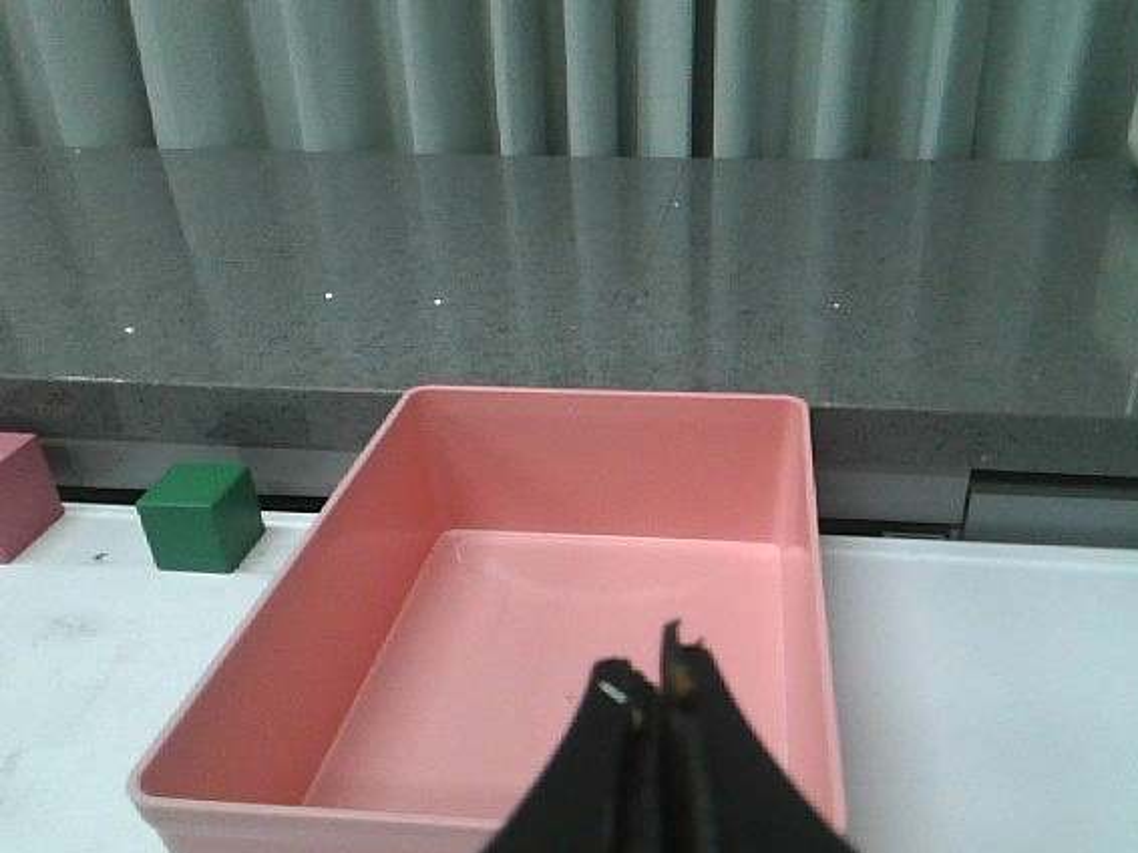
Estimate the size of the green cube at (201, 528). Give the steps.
Real size ≈ 6.6 cm
Endpoints: (201, 463), (201, 570)
Size in pixels = 570 − 463 = 107 px
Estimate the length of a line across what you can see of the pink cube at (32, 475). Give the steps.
Real size ≈ 6.8 cm
Endpoints: (32, 435), (32, 542)
Size in pixels = 542 − 435 = 107 px
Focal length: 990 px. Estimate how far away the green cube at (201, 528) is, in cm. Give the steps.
Depth = focal length × real size / size in pixels = 990 × 6.6 / 107 = 61.1 cm
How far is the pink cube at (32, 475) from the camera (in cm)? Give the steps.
Depth = focal length × real size / size in pixels = 990 × 6.8 / 107 = 62.9 cm
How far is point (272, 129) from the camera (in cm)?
122.3
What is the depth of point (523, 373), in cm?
63.5
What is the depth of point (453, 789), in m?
0.455
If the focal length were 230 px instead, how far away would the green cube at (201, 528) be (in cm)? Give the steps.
Depth = focal length × real size / size in pixels = 230 × 6.6 / 107 = 14.2 cm
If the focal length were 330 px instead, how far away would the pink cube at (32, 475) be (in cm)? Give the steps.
Depth = focal length × real size / size in pixels = 330 × 6.8 / 107 = 21.0 cm
